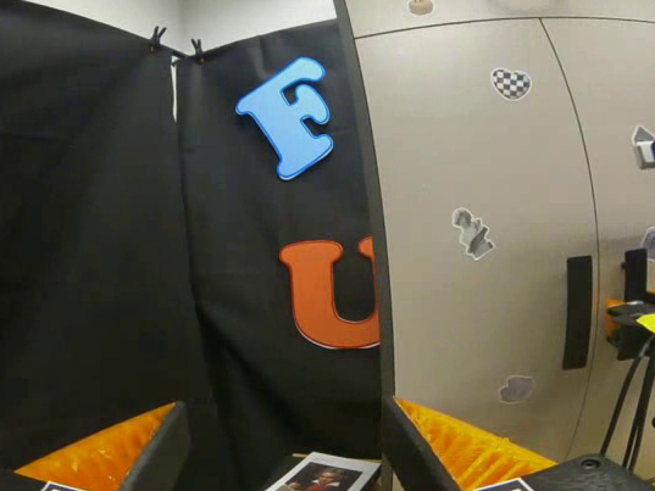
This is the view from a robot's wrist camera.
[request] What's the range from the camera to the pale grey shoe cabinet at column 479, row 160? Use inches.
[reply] ~15.6 in.
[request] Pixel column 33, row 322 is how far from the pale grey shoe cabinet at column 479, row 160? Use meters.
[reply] ~0.794 m.
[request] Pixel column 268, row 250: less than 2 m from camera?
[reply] Yep.
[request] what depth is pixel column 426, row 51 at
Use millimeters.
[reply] ~399 mm.
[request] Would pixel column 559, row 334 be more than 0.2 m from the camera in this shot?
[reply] Yep.
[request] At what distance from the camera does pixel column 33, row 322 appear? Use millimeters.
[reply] ~576 mm.
